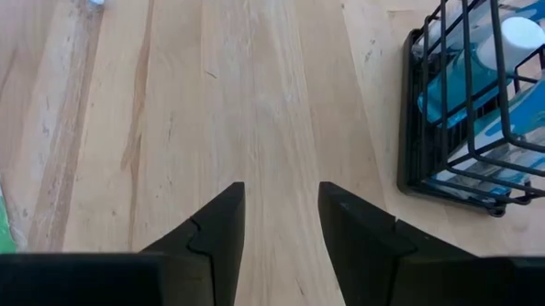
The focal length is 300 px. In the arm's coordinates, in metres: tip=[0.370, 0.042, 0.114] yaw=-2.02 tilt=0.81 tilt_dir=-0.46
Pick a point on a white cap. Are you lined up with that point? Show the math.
White cap: at (523, 35)
Going straight down, the gripper lands at: (266, 236)
Error right in the image ≈ 0.135 m
Error up in the image ≈ 0.090 m
Image right, in the arm's axes = (cos(yaw), sin(yaw)) = (cos(-2.02), sin(-2.02)) = (-0.434, -0.901)
Image up, in the arm's axes = (-sin(yaw), cos(yaw)) = (0.901, -0.434)
Move = error right × image right + error up × image up = 0.135 × (-0.434, -0.901) + 0.090 × (0.901, -0.434) = (0.022, -0.161) m
Goal = tip + move = (0.370, 0.042) + (0.022, -0.161) = (0.392, -0.119) m
Length of the move = √(0.022² + (-0.161)²) = 0.162 m
Lined up (within 0.02 m)? 0.162 ≥ 0.02, so no
